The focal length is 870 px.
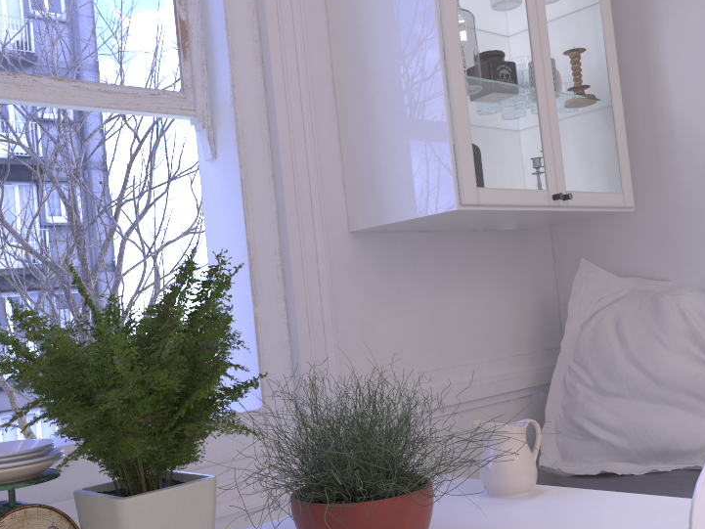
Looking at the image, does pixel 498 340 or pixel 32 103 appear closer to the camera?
pixel 32 103

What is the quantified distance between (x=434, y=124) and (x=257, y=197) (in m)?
0.48

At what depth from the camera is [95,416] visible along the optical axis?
119 centimetres

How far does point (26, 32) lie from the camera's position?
195 centimetres

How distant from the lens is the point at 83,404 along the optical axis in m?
1.20

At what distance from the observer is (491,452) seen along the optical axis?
68.2 inches

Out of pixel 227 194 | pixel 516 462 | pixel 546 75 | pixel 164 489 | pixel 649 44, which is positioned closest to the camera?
pixel 164 489

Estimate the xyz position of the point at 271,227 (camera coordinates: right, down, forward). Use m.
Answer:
(-0.21, -0.09, 2.22)

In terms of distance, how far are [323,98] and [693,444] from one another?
1.40 meters

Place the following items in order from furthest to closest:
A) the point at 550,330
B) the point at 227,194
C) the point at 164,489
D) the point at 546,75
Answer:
the point at 550,330 > the point at 546,75 > the point at 227,194 > the point at 164,489

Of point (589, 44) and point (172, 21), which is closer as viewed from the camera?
point (172, 21)

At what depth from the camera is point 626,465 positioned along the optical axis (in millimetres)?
2489

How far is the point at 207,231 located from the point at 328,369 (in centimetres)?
48

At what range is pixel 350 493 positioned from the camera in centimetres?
137

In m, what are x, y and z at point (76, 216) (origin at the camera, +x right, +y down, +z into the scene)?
(-1.15, -0.20, 3.62)

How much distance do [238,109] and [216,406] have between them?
1.06 metres

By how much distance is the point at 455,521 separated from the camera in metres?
1.58

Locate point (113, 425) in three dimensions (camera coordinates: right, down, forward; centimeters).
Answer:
(-33, 23, 121)

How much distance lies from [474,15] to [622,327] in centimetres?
105

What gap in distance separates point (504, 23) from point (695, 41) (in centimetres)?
71

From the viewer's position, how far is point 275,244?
2216 mm

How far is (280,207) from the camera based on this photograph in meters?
2.22

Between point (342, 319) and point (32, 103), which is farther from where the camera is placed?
point (342, 319)
